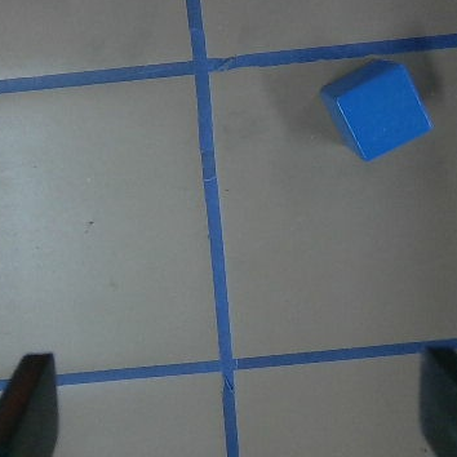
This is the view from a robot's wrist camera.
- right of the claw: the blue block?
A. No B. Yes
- B
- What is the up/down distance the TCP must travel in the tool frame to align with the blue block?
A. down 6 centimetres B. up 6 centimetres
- B
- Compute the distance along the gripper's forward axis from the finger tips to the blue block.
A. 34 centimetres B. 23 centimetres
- B
